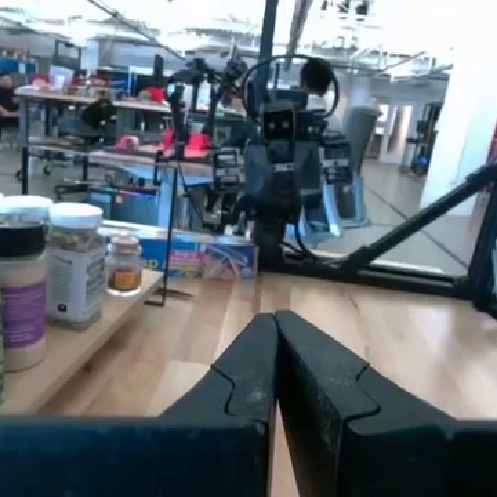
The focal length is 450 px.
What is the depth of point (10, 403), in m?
0.298
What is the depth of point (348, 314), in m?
0.589
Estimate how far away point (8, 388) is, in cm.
31.1
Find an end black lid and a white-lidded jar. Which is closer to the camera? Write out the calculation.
End black lid: at (13, 232), depth: about 31.3 cm
White-lidded jar: at (76, 246), depth: about 38.8 cm
Comparison: 31.3 < 38.8
Answer: end black lid
